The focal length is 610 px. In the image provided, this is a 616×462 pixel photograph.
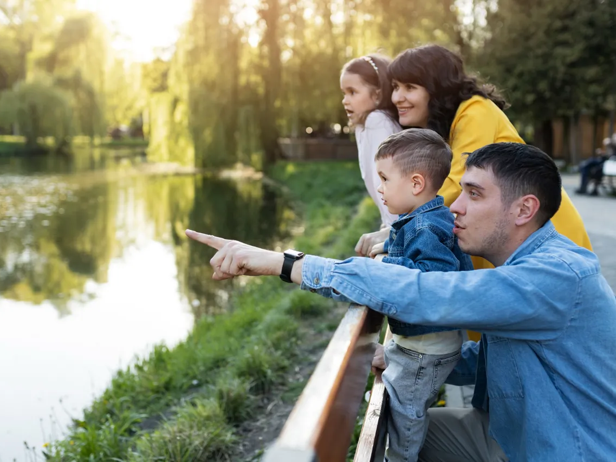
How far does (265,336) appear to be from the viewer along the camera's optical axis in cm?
549

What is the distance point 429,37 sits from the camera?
18693 millimetres

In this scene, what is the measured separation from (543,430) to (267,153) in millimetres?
22147

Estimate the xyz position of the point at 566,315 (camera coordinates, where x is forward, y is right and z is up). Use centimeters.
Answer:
(146, 61, -20)

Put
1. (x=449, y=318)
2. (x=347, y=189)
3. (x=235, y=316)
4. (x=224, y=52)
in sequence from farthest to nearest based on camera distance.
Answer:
1. (x=224, y=52)
2. (x=347, y=189)
3. (x=235, y=316)
4. (x=449, y=318)

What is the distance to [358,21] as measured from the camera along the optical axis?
774 inches

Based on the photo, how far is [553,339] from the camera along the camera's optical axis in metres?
1.50

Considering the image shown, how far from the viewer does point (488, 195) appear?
1.64m

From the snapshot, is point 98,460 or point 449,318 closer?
point 449,318

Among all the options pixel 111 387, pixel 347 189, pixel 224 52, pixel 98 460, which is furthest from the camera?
pixel 224 52

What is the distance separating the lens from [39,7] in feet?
132

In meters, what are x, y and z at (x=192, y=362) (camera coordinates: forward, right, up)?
(5.35, -1.01, -1.15)

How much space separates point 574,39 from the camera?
20263mm

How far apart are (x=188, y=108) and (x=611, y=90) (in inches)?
560

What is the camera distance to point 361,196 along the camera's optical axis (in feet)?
52.9

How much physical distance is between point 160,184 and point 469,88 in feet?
64.8

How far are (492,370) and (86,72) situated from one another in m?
33.5

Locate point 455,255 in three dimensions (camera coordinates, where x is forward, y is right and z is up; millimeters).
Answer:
(1880, 451, -76)

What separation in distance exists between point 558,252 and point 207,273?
8.06 meters

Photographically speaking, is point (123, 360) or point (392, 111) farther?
point (123, 360)

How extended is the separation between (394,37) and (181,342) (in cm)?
1469

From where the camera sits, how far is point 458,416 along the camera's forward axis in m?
2.15
